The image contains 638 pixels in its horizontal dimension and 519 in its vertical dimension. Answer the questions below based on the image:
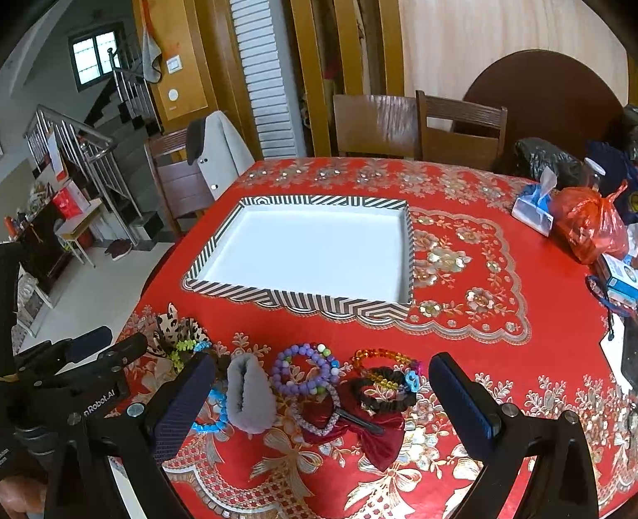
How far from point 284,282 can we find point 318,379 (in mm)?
168

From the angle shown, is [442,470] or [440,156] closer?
[442,470]

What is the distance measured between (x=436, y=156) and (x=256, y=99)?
847mm

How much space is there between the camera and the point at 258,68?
901mm

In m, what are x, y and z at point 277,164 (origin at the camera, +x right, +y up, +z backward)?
(-0.121, 0.284, -0.717)

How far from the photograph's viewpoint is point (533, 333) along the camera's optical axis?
0.257 meters

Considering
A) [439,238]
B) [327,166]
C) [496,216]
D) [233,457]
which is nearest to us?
[233,457]

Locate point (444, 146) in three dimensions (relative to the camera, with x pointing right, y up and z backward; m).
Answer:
(0.492, 0.457, -0.860)

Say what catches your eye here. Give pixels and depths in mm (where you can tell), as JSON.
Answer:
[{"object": "orange bead bracelet", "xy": [378, 353]}, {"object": "tissue pack", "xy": [534, 207]}, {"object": "red tablecloth", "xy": [461, 332], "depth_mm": 283}, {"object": "purple bead bracelet", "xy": [303, 369]}, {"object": "black scrunchie", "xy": [382, 388], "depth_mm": 249}, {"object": "red bow clip", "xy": [370, 434], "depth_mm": 201}]

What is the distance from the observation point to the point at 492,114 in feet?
2.378

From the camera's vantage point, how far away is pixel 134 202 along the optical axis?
1836 mm

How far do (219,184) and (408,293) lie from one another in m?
0.911

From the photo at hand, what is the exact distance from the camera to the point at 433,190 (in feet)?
1.734

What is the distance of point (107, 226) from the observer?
6.420ft

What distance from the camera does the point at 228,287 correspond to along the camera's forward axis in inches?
13.40

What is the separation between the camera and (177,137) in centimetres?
86.5

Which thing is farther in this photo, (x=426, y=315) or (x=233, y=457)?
(x=426, y=315)

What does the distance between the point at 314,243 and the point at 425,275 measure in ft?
0.612
